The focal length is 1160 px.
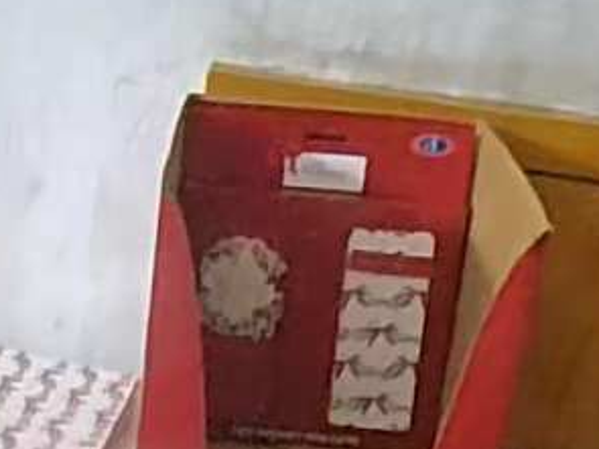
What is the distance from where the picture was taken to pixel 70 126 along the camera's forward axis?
0.877 m

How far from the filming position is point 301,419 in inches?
33.87

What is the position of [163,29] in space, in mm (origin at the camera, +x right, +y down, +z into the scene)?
(-99, -141, 844)

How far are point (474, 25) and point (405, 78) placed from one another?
58mm

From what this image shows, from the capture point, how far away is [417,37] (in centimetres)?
83.9

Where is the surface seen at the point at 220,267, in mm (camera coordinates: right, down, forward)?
(-55, 29, 803)

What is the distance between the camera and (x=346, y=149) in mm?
826

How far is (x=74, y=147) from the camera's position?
88.2cm

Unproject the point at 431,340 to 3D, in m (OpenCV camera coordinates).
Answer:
(0.091, 0.081, 0.823)

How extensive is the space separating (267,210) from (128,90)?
138mm

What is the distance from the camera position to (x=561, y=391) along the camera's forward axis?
0.888 metres

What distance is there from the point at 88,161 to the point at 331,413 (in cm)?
26.5

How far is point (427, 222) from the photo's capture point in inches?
32.13

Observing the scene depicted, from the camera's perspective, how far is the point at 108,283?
0.899 meters

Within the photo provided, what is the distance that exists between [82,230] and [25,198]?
5.3cm

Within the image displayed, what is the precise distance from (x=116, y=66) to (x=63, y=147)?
0.257ft

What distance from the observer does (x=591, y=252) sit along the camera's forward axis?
2.845 feet

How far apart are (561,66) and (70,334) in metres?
0.418
